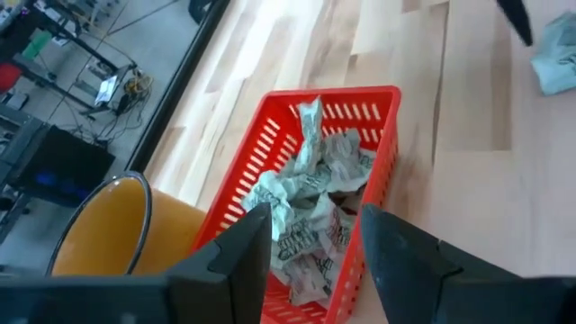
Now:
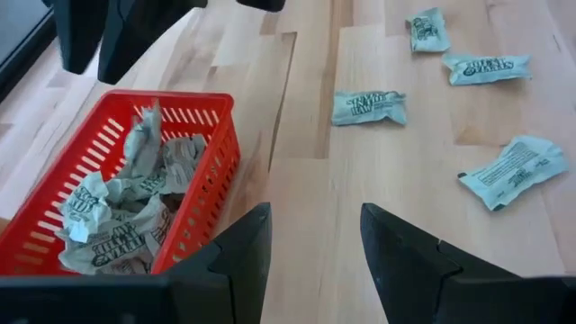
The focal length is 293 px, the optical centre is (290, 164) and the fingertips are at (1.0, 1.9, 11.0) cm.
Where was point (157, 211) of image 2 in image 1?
[329, 211]
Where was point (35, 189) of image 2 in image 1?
[221, 186]
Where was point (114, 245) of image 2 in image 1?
[294, 241]
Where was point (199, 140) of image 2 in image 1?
[353, 136]
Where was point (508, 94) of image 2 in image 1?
out of view
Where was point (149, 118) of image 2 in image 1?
[310, 116]
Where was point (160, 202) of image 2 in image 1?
[330, 200]
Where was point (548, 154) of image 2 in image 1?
out of view
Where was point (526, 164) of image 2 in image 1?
out of view
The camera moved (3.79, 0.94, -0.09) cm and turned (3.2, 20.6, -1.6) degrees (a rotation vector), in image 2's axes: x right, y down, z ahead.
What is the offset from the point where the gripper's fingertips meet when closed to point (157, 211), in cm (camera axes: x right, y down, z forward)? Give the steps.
Match in image 1: (329, 211)
Lens distortion: small
Corrected for the turn = (329, 211) rotated by (-3.2, -20.6, 1.6) degrees = (220, 229)
Disparity in x = 220 − 157 = 63 px
Pixels from centre = 220 − 290 = -70 px
Depth = (focal length × move right − pixels from centre × move ahead) / disparity = (293 × 3.79 − (-70) × (-0.09)) / 63 = (1110.47 − 6.3) / 63 = 1104.17 / 63 = 17.5 cm
Right of the camera ≈ -8.1 cm
Down from the camera ≈ 2.9 cm
Offset = (right, down, depth) − fingertips = (-8.1, 2.9, 17.5) − (1.0, 1.9, 11.0) = (-9.1, 1.0, 6.5) cm
Between the fingers? no
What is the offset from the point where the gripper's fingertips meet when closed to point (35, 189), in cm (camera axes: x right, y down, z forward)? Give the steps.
Match in image 1: (221, 186)
Lens distortion: small
Corrected for the turn = (221, 186) rotated by (-3.2, -20.6, 1.6) degrees = (92, 204)
Disparity in x = 92 − 35 = 57 px
Pixels from centre = 92 − 290 = -198 px
Depth = (focal length × move right − pixels from centre × move ahead) / disparity = (293 × 3.79 − (-198) × (-0.09)) / 57 = (1110.47 − 17.82) / 57 = 1092.65 / 57 = 19.2 cm
Right of the camera ≈ -17.0 cm
Down from the camera ≈ 1.6 cm
Offset = (right, down, depth) − fingertips = (-17.0, 1.6, 19.2) − (1.0, 1.9, 11.0) = (-18.0, -0.3, 8.2) cm
Between the fingers? no
